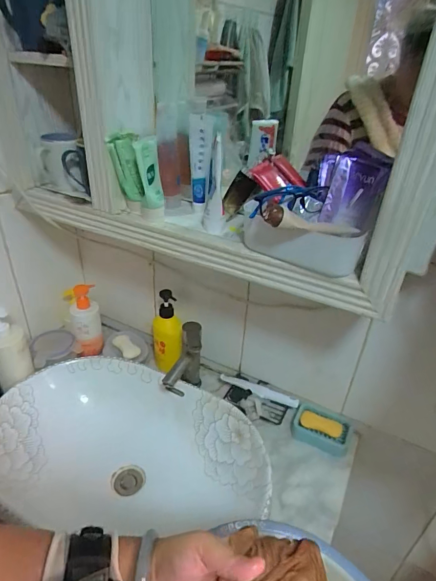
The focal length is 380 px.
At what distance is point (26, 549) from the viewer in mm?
324

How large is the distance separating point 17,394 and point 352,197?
0.80 m

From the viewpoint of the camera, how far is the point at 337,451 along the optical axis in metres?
0.80

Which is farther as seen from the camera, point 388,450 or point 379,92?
point 379,92

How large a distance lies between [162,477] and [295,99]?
201.1 centimetres

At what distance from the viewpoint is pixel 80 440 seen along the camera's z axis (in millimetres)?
860

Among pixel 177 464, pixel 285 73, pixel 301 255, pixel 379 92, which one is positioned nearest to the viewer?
pixel 301 255

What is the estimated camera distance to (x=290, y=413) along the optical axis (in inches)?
34.42

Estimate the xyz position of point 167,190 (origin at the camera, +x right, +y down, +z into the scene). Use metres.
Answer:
(-0.097, -0.194, 0.738)

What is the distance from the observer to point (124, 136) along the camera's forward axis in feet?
2.08

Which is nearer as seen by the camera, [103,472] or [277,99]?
[103,472]

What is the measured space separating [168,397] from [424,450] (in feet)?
1.81

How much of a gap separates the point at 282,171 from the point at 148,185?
23.5 centimetres

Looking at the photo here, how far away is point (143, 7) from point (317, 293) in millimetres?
578

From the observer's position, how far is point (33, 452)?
0.80 m

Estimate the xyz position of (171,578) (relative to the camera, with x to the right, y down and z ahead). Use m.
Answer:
(-0.040, 0.244, 0.324)

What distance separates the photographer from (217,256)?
62.5 cm

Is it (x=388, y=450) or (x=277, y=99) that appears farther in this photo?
(x=277, y=99)

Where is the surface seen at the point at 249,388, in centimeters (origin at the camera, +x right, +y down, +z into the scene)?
(7.2, 22.9, 88.8)

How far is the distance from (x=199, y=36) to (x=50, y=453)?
3.664 feet

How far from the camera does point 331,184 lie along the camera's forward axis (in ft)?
1.85

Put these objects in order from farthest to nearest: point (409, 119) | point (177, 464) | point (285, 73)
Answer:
1. point (285, 73)
2. point (177, 464)
3. point (409, 119)

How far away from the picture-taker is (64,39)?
590 mm
